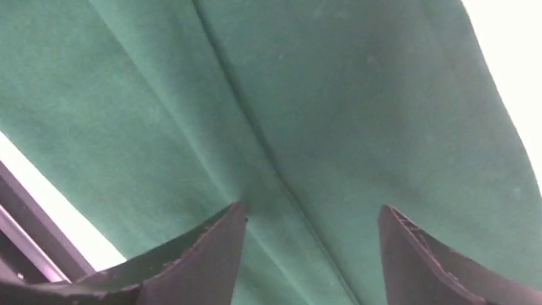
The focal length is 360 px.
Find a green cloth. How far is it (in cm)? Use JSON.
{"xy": [304, 80], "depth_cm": 14.4}
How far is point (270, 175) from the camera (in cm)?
15.7
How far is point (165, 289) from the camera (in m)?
0.08
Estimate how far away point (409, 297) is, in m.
0.10
